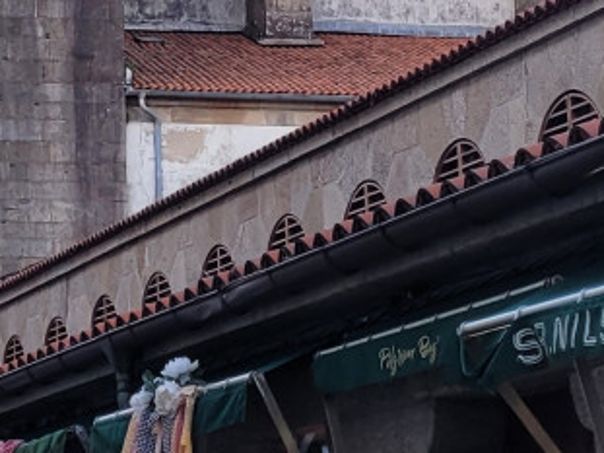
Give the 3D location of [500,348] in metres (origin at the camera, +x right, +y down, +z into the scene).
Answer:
(0.86, 0.53, 9.89)

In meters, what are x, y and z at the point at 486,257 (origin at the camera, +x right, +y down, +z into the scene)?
(0.87, 0.14, 10.69)

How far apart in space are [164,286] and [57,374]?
9.04 m

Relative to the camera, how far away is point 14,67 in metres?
34.0

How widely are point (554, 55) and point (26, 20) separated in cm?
1696

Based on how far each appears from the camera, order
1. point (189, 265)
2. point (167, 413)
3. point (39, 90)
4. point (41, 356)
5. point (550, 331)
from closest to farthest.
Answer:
point (550, 331) < point (167, 413) < point (41, 356) < point (189, 265) < point (39, 90)

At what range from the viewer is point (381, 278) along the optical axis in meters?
11.3

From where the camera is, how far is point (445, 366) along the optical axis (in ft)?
34.2

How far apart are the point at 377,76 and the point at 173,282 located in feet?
43.8

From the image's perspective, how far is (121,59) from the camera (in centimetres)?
3476

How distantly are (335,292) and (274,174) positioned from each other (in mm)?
10425

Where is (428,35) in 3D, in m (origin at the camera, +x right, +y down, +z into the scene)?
(2.22, -3.37, 39.80)

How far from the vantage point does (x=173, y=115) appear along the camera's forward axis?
34.8 m

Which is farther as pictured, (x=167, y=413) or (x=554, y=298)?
(x=167, y=413)

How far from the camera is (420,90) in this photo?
2004 cm

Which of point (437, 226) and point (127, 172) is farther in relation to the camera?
point (127, 172)

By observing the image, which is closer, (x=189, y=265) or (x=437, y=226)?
(x=437, y=226)

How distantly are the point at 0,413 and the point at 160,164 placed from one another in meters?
18.1

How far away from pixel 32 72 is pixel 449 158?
15.7 meters

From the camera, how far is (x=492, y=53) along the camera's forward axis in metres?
19.1

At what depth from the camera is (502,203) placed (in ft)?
33.1

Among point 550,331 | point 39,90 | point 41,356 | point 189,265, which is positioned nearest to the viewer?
point 550,331

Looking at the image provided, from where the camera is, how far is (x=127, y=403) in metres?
14.3
